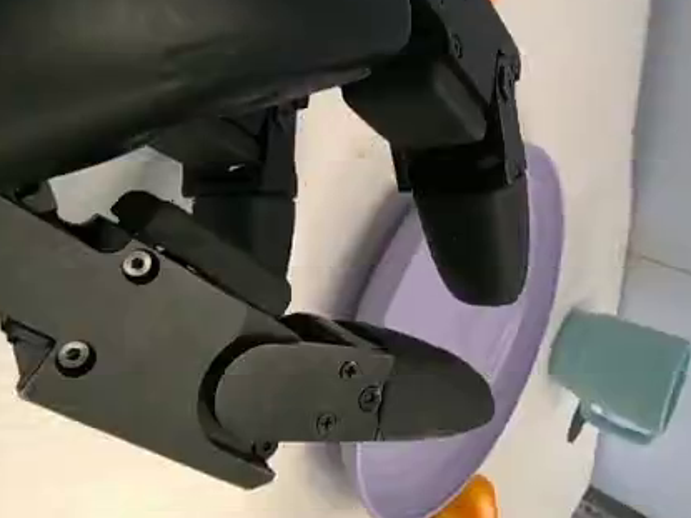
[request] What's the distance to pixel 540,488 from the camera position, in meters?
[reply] Approx. 0.664 meters.
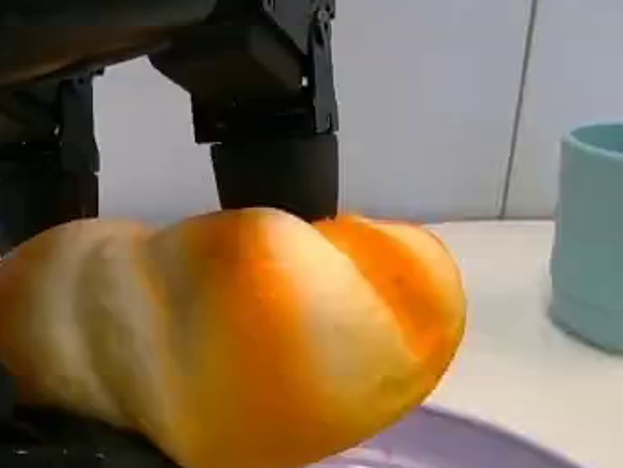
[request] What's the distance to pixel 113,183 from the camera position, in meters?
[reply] Approx. 0.480 meters.
